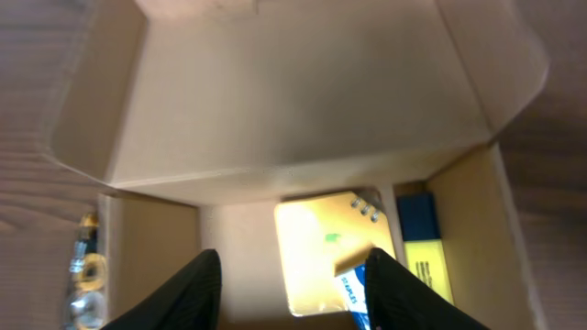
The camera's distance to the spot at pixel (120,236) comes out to 0.156m.
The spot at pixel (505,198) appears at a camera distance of 0.126m.
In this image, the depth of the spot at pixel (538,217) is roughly 0.212m.
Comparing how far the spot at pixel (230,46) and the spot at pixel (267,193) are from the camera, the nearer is the spot at pixel (230,46).
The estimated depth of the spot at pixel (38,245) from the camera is 0.264m.
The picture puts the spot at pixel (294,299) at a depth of 0.211m.
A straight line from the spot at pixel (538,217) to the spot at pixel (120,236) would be 0.274m long.
